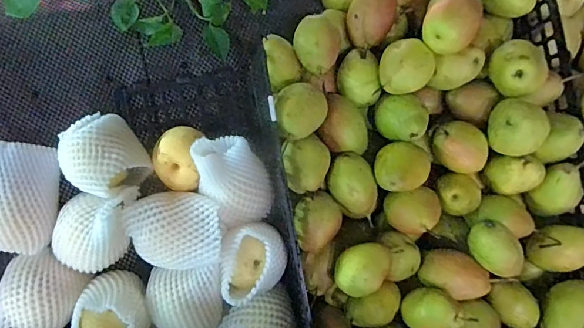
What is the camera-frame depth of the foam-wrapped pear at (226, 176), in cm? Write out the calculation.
Edges: (225, 136), (244, 223)
True size across the view ≈ 10.9 cm
Size in pixels = √((244 − 225)² + (223 − 136)²) = 89 px
Focal length ≈ 440 px
Distance from the camera = focal length × true size / size in pixels = 440 × 10.9 / 89 = 53.9 cm
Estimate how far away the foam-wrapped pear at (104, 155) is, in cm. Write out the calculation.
Edges: (57, 157), (150, 157)
True size across the view ≈ 11.4 cm
Size in pixels = 150 − 57 = 93 px
Distance from the camera = focal length × true size / size in pixels = 440 × 11.4 / 93 = 53.9 cm
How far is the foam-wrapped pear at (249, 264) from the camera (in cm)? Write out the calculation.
Edges: (248, 223), (248, 302)
True size across the view ≈ 9.3 cm
Size in pixels = 302 − 223 = 79 px
Distance from the camera = focal length × true size / size in pixels = 440 × 9.3 / 79 = 51.8 cm
